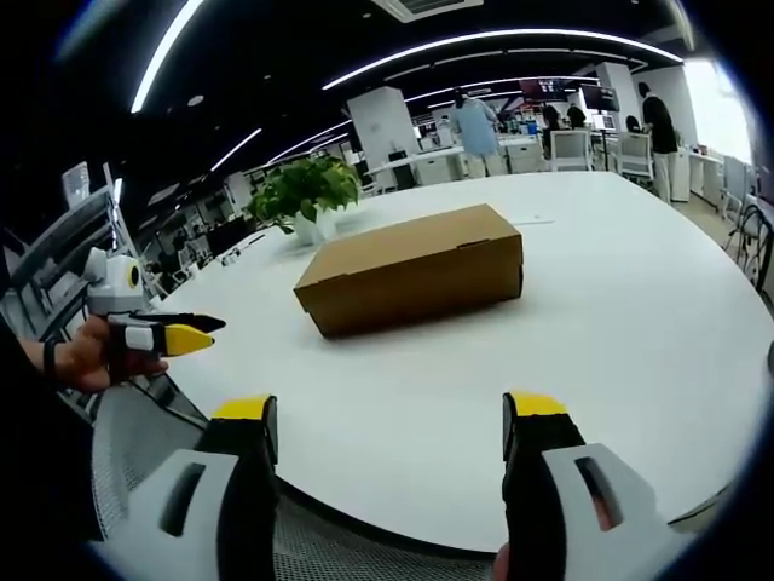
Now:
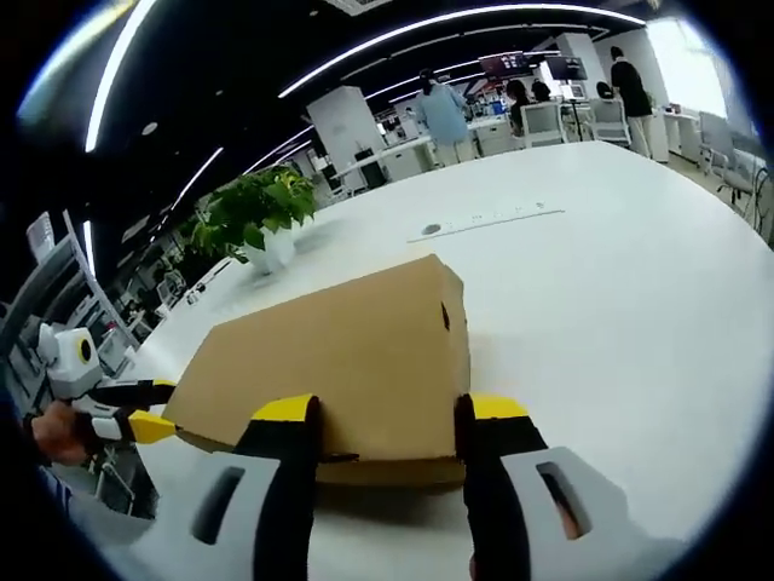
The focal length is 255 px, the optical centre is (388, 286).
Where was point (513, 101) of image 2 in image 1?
[545, 124]
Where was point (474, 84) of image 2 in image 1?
[513, 100]
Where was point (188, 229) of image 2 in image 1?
[213, 202]
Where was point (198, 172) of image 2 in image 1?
[234, 149]
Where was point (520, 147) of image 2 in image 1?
[546, 169]
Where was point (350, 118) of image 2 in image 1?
[387, 118]
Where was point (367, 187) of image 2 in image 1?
[396, 187]
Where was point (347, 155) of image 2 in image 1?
[381, 154]
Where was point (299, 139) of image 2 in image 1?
[335, 131]
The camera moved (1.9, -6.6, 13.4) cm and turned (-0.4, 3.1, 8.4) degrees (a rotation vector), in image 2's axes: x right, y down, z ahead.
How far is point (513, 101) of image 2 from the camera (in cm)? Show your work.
In image 1: (545, 124)
Lens distortion: too large to triangulate
Depth by eye ≈ 179.2 cm
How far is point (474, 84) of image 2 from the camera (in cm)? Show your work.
In image 1: (513, 100)
Lens distortion: too large to triangulate
Depth by eye ≈ 435.0 cm
